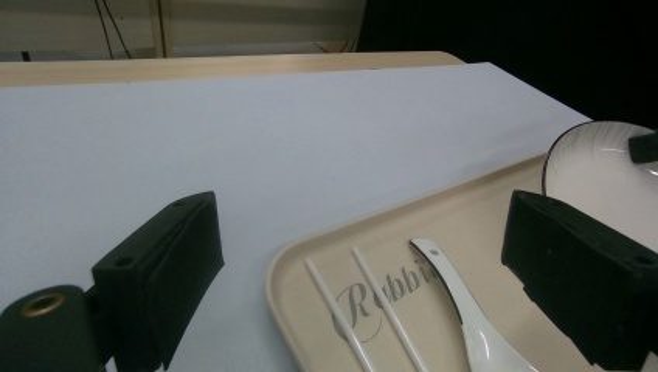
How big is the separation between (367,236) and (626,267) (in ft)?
0.58

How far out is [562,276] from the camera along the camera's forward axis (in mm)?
77

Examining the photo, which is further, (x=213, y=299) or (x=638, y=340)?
(x=213, y=299)

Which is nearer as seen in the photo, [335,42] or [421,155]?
[421,155]

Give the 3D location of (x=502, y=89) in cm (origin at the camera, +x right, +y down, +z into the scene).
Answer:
(27.6, -15.5, 53.5)

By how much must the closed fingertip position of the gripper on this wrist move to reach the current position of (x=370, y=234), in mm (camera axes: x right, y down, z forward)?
(19, 27, 123)

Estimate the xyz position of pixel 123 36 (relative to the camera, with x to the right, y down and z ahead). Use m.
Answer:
(-0.778, -0.565, 1.260)

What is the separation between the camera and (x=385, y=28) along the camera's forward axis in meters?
1.42

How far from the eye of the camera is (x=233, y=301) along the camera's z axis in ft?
0.60

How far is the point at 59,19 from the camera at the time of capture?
3.701 feet

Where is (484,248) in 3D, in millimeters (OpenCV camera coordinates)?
(117, 47, 252)

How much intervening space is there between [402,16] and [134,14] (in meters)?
1.04

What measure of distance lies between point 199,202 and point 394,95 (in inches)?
15.16

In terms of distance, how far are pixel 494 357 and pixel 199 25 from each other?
1558mm

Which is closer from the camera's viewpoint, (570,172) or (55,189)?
(55,189)

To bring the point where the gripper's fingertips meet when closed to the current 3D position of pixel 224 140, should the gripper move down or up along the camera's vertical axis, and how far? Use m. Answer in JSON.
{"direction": "up", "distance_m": 0.046}

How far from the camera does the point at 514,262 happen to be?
0.307 ft

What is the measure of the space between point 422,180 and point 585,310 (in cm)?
23.9

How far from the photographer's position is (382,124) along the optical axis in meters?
0.36

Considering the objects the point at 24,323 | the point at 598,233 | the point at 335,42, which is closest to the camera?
the point at 24,323

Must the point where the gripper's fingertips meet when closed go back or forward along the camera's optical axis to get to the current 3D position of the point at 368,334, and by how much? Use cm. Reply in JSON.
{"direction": "forward", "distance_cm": 6.9}

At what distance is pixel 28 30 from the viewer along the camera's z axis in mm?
1109

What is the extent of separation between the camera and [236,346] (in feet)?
0.55

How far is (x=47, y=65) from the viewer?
1.165 feet

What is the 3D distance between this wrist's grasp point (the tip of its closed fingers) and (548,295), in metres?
0.06

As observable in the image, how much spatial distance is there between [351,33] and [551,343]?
1911mm

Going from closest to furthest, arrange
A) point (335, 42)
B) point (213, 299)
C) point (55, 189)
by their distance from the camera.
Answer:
point (213, 299) → point (55, 189) → point (335, 42)
